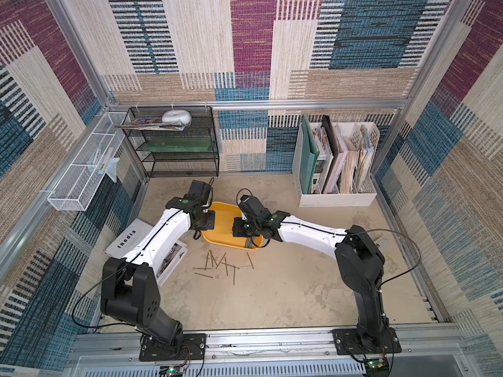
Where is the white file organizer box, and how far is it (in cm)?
(333, 162), 90.1 cm
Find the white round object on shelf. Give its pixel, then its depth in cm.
(183, 117), 90.1 cm
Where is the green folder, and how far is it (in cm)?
(308, 151), 86.6 cm
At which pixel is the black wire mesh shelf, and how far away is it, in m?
(168, 141), 1.095 m
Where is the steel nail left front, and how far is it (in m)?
(200, 274), 0.900 m
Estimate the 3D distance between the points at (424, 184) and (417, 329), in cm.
51.0
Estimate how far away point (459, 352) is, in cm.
73.6
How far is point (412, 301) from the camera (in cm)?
84.1
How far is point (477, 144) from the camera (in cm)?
68.9
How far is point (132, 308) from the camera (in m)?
0.447
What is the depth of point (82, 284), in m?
0.808
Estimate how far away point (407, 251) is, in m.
1.001
